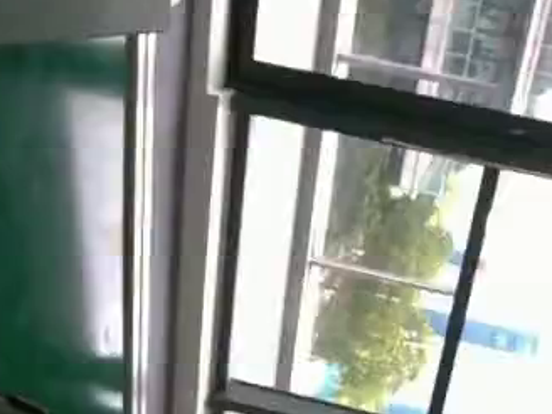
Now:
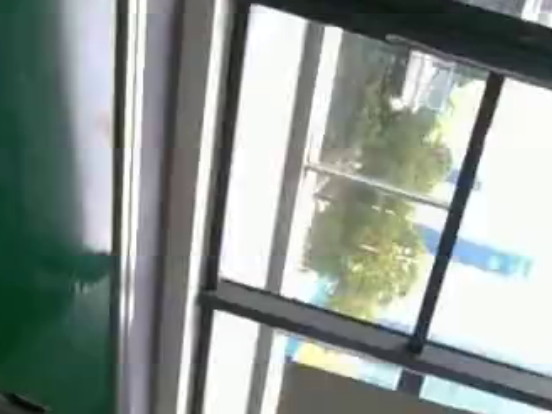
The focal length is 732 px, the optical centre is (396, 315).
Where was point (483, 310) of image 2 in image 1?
[496, 391]
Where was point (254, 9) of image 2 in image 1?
[254, 119]
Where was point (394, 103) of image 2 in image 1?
[393, 191]
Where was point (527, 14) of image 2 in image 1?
[515, 105]
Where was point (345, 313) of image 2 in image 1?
[356, 407]
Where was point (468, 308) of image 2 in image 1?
[479, 389]
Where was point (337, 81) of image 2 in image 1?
[337, 174]
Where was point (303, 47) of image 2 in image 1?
[303, 151]
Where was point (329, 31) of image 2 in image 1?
[326, 134]
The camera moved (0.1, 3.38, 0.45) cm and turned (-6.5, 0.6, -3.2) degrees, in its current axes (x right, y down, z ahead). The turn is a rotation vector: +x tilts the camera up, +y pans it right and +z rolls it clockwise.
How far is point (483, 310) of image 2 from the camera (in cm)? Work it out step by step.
Match in image 1: (496, 391)
Lens distortion: small
With the camera's turn undone = (496, 391) rotated by (6.5, -0.6, 3.2) degrees = (486, 313)
Disparity in x = 486 - 483 = 3 px, too small to triangulate
Depth by eye: about 312.0 cm
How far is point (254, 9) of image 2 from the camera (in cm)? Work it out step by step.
Match in image 1: (254, 119)
Lens distortion: small
With the camera's turn undone = (254, 119) rotated by (6.5, -0.6, 3.2) degrees = (254, 18)
Disparity in y = 18 - 9 = 9 px, too small to triangulate
Depth by eye: about 272.5 cm
